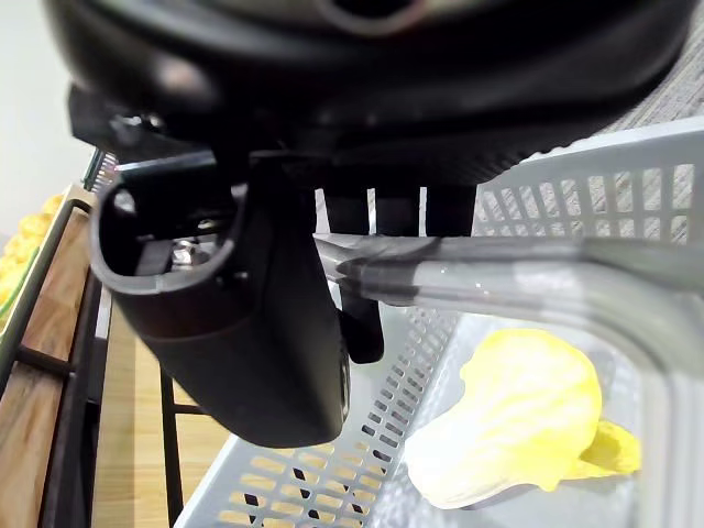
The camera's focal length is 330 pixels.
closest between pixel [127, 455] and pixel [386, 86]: Pixel [386, 86].
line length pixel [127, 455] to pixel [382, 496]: 286 millimeters.
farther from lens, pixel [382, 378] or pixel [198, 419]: Pixel [198, 419].
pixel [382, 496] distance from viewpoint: 284 millimeters.
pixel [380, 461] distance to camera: 281 millimeters.
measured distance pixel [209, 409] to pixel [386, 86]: 74 millimeters.
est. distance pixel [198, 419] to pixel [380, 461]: 315 millimeters.
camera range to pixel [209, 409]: 75 millimeters.
